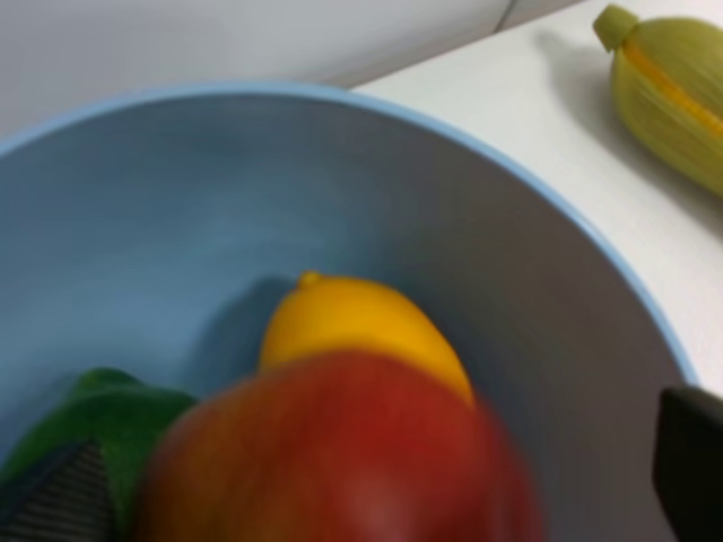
Operator: What's the depth to point (533, 42) in mm?
Robot: ~329 mm
Operator: How far back from the lens is point (301, 59) in mm?
Robot: ~288 mm
Operator: Find the distance between point (469, 16) and the camera. [mm]
Robot: ~331 mm
Operator: Depth reading at point (684, 225) in mm?
Robot: ~307 mm
Operator: Distance of point (658, 245) from the lens in mm?
Robot: ~300 mm
Operator: Is point (576, 119) out past 100 mm from the camera? True or false?
Robot: true
Operator: What depth would a depth sensor at the camera report for point (306, 36) in mm?
Robot: ~278 mm
Operator: How far is point (684, 225) located from point (301, 59) in mm?
Robot: ~182 mm
